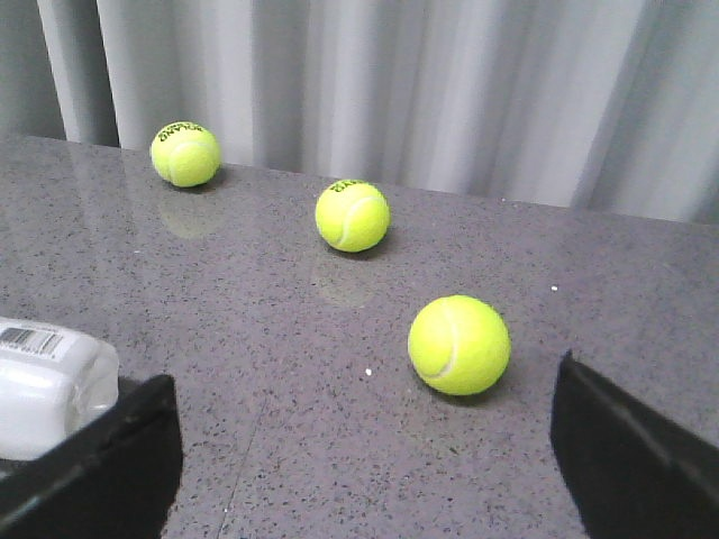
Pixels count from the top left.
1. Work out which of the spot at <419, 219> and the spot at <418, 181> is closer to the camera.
the spot at <419, 219>
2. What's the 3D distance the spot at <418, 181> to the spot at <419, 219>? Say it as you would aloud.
one hundred sixteen millimetres
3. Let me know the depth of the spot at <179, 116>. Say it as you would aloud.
six hundred eighty-three millimetres
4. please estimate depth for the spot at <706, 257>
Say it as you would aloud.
five hundred sixty-six millimetres
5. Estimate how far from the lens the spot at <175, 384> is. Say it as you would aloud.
three hundred sixty-nine millimetres
